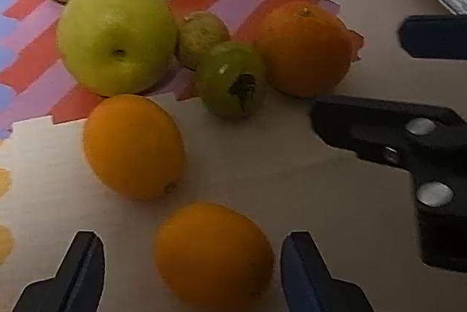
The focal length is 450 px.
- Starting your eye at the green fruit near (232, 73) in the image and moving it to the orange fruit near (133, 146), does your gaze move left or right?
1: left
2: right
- 1: left
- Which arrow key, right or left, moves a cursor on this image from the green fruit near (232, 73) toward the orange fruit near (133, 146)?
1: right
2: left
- 2: left
